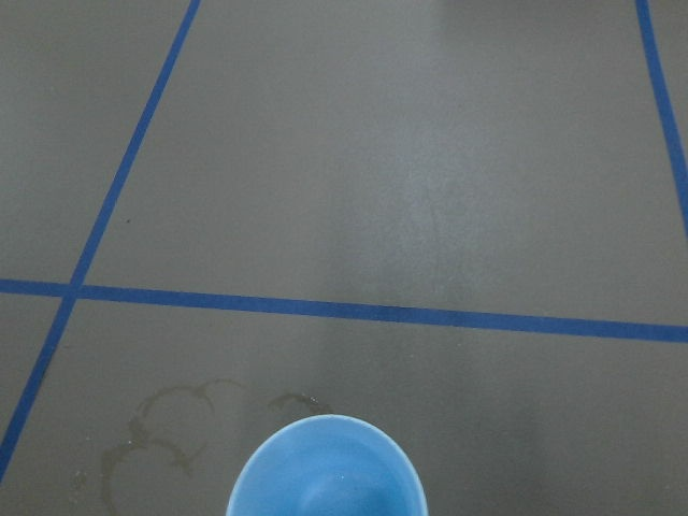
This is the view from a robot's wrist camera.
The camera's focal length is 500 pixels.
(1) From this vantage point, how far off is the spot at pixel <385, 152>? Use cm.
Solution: Roughly 36.4 cm from the viewpoint.
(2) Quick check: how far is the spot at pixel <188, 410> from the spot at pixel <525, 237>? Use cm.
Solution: Around 23.3 cm, point to point.
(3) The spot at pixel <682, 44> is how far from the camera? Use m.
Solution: It's roughly 0.386 m from the lens.
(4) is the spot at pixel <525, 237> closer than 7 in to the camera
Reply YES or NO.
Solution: NO
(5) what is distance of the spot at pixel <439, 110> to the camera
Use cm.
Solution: 37.8 cm from the camera.
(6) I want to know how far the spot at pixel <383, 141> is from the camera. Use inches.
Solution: Roughly 14.5 in.
